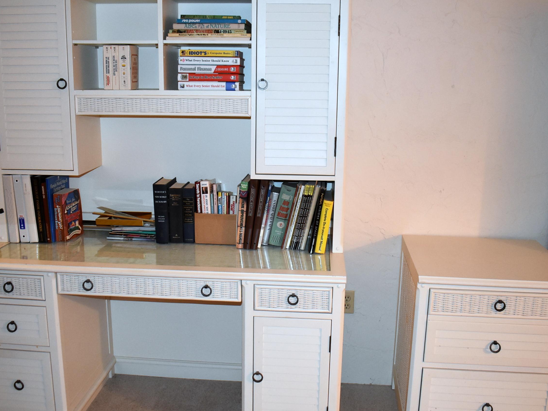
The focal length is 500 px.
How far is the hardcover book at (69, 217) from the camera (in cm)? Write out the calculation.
Edge pixels: (66, 188), (70, 239)
Real span ≈ 22.9 cm
Apparent span = √((70 − 66)² + (239 − 188)²) = 51 px
Depth = focal length × real span ÷ apparent span = 500 × 22.9 ÷ 51 = 224.5 cm
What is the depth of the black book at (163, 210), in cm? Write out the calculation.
Edge pixels: (165, 178), (158, 243)
Real span ≈ 28.9 cm
Apparent span = √((165 − 158)² + (243 − 178)²) = 65 px
Depth = focal length × real span ÷ apparent span = 500 × 28.9 ÷ 65 = 222.3 cm
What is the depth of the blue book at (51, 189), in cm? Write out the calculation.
Edge pixels: (57, 175), (57, 240)
Real span ≈ 28.9 cm
Apparent span = 240 − 175 = 65 px
Depth = focal length × real span ÷ apparent span = 500 × 28.9 ÷ 65 = 222.3 cm
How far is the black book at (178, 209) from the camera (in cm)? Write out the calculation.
Edge pixels: (178, 182), (174, 242)
Real span ≈ 26.8 cm
Apparent span = √((178 − 174)² + (242 − 182)²) = 60 px
Depth = focal length × real span ÷ apparent span = 500 × 26.8 ÷ 60 = 223.3 cm
